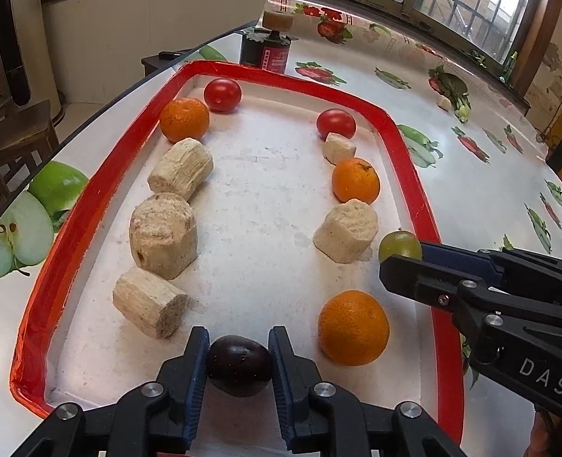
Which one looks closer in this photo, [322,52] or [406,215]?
[406,215]

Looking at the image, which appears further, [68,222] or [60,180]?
[60,180]

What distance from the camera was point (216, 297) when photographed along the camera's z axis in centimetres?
13.7

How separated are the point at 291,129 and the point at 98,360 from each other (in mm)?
228

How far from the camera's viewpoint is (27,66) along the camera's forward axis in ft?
3.064

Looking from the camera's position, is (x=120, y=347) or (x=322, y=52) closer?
(x=120, y=347)

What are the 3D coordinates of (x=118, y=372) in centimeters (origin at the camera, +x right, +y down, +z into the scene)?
(-7.2, 6.4, 10.2)

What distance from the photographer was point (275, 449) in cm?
9.9

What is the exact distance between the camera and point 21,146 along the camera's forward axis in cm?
57.5

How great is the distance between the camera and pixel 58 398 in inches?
3.29

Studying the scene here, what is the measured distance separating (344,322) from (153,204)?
10.5cm

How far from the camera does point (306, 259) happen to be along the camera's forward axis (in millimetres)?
165

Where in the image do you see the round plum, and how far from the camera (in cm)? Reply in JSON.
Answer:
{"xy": [239, 366], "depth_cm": 9.8}

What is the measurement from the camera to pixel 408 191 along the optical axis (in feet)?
0.692

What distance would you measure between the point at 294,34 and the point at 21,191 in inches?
22.57

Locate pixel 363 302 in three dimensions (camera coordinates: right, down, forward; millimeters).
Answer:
(37, 32, 122)

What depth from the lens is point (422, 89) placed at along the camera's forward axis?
505 mm

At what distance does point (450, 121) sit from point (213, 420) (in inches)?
21.34
